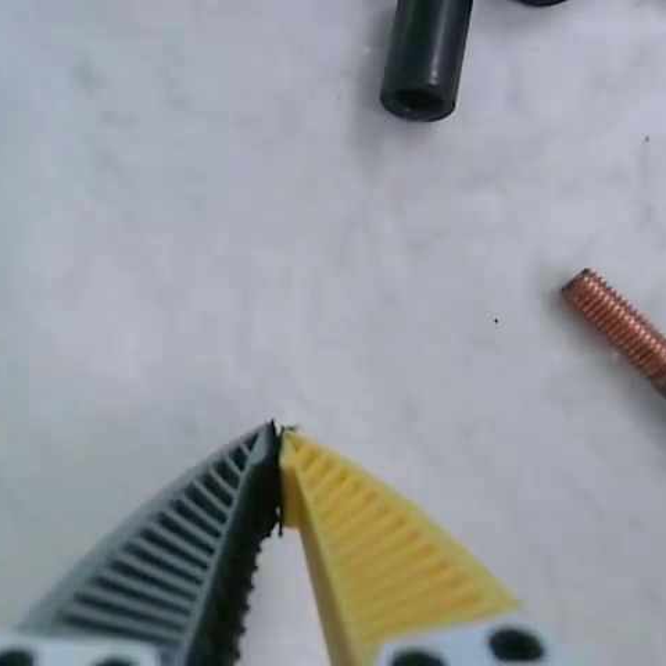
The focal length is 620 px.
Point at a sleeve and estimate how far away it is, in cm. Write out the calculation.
Location: (428, 56)
Opposite edges: (388, 51), (460, 64)
Apparent size = √((460 - 388)² + (64 - 51)²) = 73 px
Actual size ≈ 1.7 cm
Distance from the camera = focal length · actual size / apparent size = 620 · 1.7 / 73 = 14.4 cm
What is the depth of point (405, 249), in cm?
15.2
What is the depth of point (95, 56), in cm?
16.6
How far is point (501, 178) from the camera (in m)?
0.154
